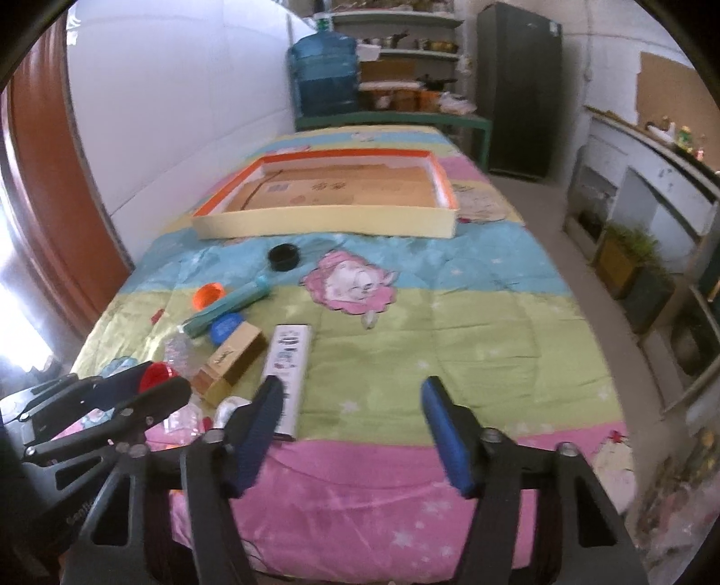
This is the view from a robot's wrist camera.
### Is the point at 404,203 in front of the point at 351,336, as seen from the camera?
Nope.

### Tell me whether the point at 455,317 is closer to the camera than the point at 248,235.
Yep.

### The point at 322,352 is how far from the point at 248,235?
0.186 meters.

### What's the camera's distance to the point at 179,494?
0.113 meters.

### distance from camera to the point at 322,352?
0.184 meters.

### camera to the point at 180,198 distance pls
0.375 meters.

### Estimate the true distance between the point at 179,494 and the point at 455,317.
0.223 meters.

